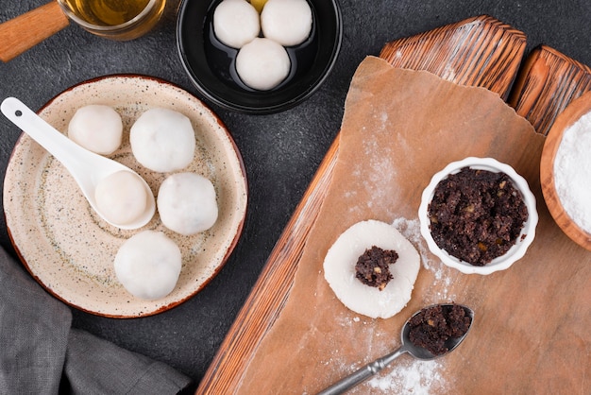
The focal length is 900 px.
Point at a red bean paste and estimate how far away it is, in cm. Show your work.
Pixel: (477, 214)
Edge pixels: (430, 228), (524, 202)
Apparent span = sqrt((524 - 430)^2 + (228 - 202)^2) = 98 px
Actual span: about 6.7 cm
Depth = focal length * actual span / apparent span = 900 * 6.7 / 98 = 61.5 cm
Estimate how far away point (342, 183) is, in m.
0.656
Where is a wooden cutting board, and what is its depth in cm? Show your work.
Pixel: (503, 300)
Edge pixels: (313, 391), (523, 40)
Apparent span = sqrt((523 - 313)^2 + (391 - 40)^2) = 409 px
Actual span: about 29.7 cm
Depth = focal length * actual span / apparent span = 900 * 29.7 / 409 = 65.4 cm
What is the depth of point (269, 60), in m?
0.647
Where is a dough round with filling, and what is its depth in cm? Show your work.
Pixel: (363, 292)
Edge pixels: (349, 228), (396, 313)
Apparent span = sqrt((396 - 349)^2 + (313 - 228)^2) = 97 px
Actual span: about 6.9 cm
Depth = focal length * actual span / apparent span = 900 * 6.9 / 97 = 64.0 cm
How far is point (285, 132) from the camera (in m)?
0.695
